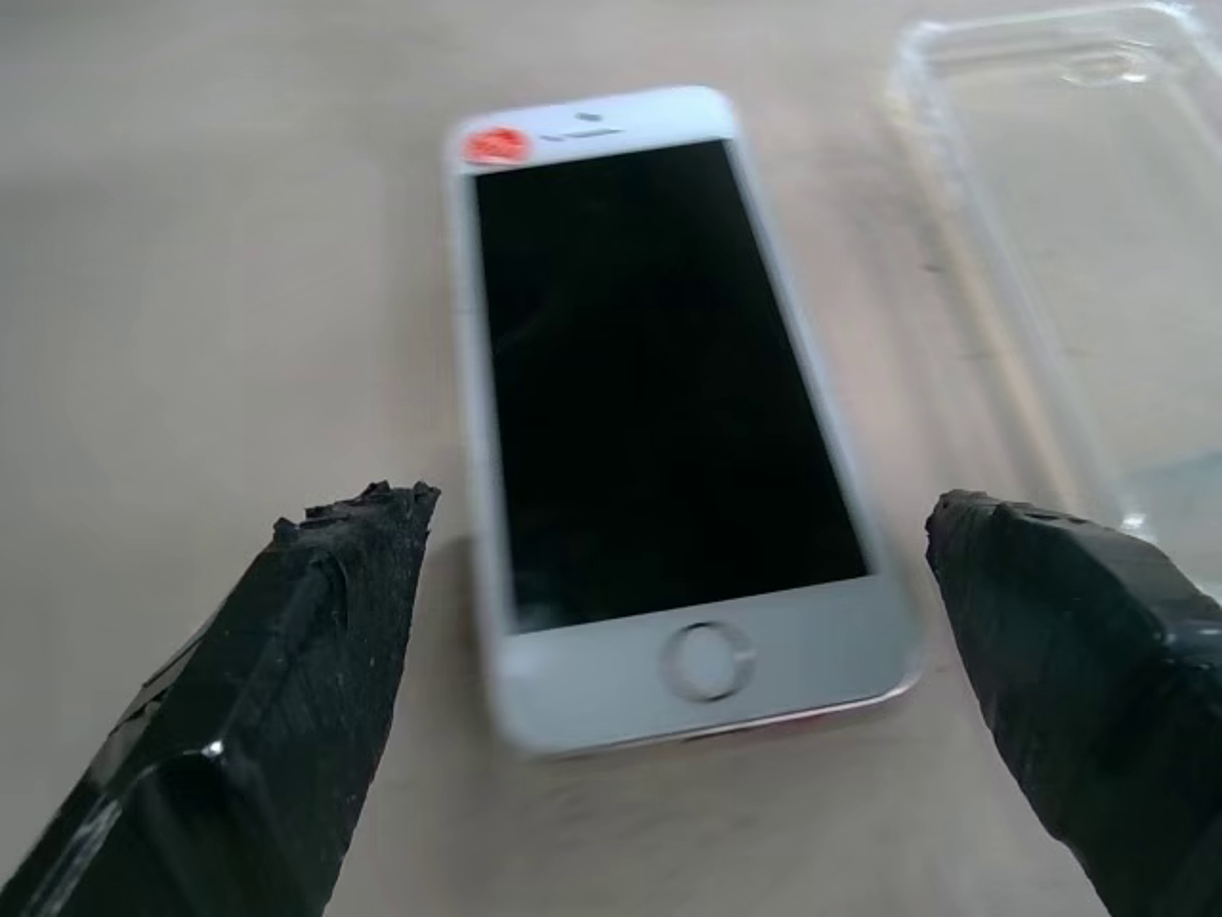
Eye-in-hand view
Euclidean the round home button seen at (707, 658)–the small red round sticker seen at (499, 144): 10.1cm
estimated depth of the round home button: 9.5cm
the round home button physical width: 1.2cm
